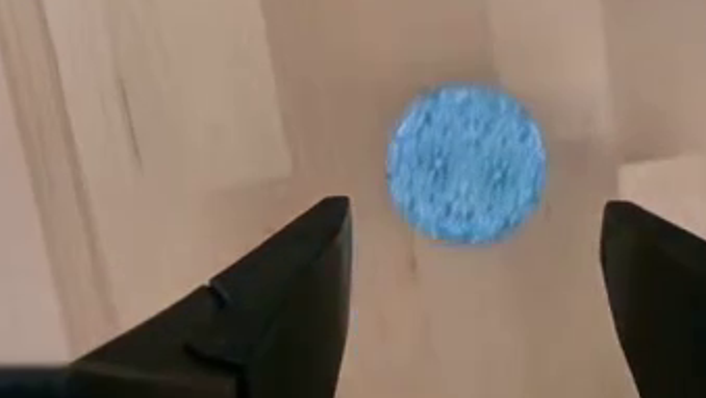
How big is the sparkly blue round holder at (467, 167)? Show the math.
Real span ≈ 6.0 cm
Opposite edges: (466, 86), (466, 242)
Apparent span = 242 − 86 = 156 px
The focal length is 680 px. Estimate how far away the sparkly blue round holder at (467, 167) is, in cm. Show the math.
Distance from the camera = focal length × real span ÷ apparent span = 680 × 6.0 ÷ 156 = 26.2 cm
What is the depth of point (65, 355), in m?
0.311
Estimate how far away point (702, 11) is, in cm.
28.6
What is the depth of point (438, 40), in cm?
28.8
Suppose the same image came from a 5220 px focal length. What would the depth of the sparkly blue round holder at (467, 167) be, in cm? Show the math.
Distance from the camera = focal length × real span ÷ apparent span = 5220 × 6.0 ÷ 156 = 200.8 cm
